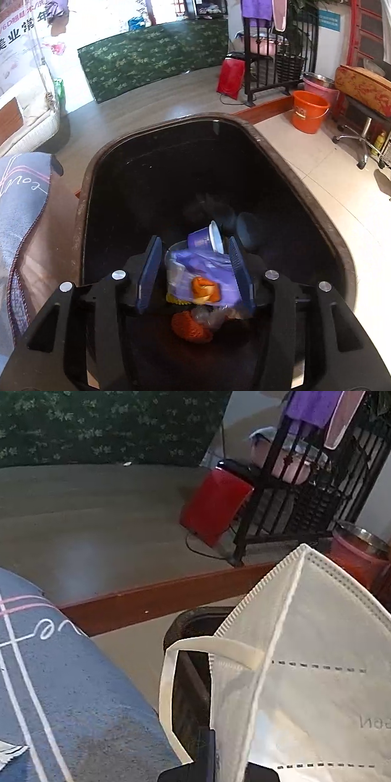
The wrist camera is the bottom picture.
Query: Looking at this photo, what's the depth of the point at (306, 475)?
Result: 1.5 m
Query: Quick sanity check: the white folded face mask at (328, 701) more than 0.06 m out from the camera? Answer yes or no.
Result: yes
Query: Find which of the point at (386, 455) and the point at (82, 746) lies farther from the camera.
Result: the point at (386, 455)
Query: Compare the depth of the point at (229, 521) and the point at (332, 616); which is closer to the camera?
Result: the point at (332, 616)
